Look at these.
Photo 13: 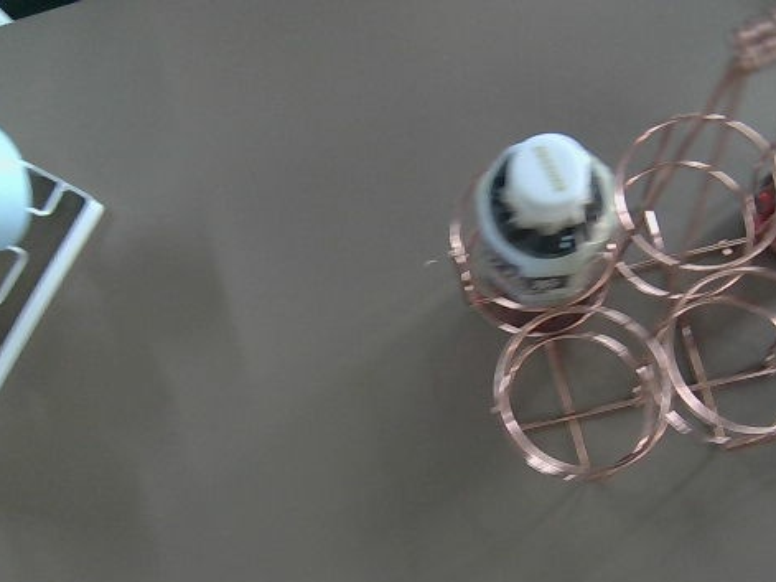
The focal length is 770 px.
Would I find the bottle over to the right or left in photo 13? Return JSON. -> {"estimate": "right"}
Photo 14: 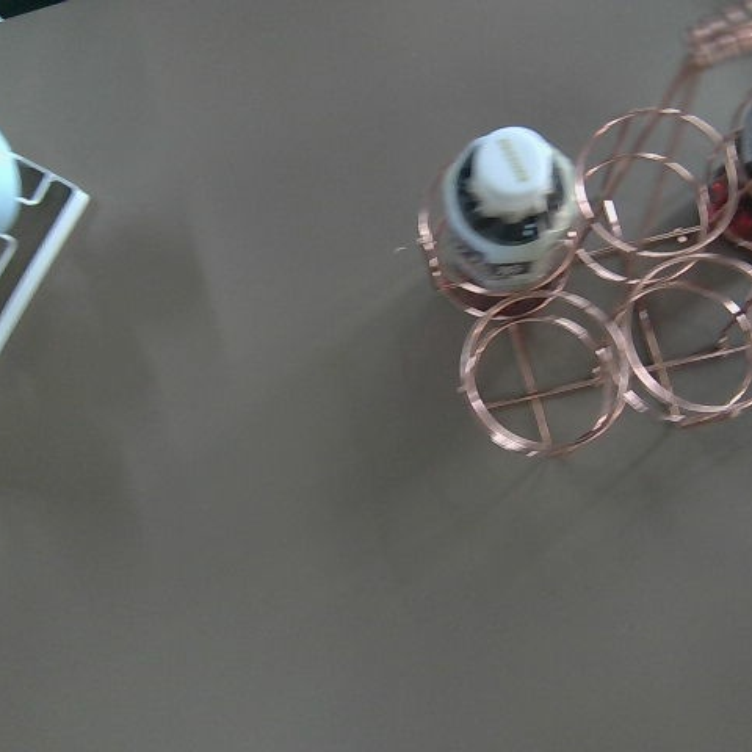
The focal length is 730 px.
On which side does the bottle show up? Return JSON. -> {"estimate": "right"}
